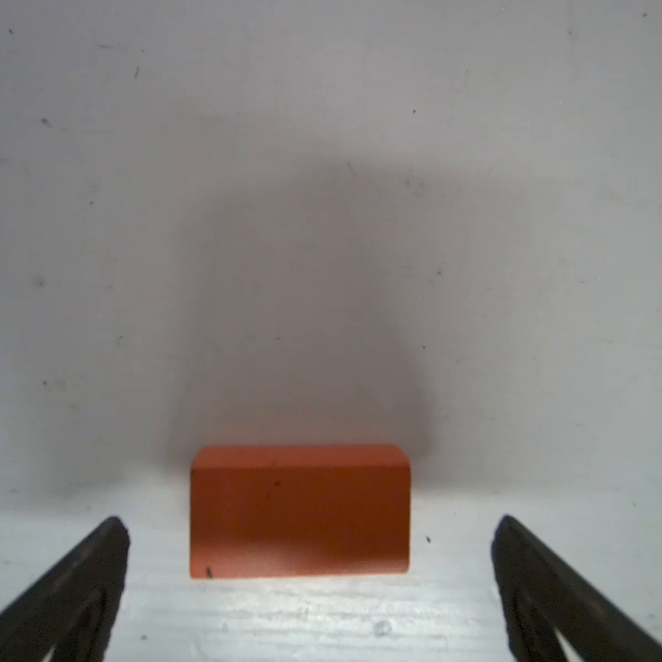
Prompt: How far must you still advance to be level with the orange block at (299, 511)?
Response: 6 mm

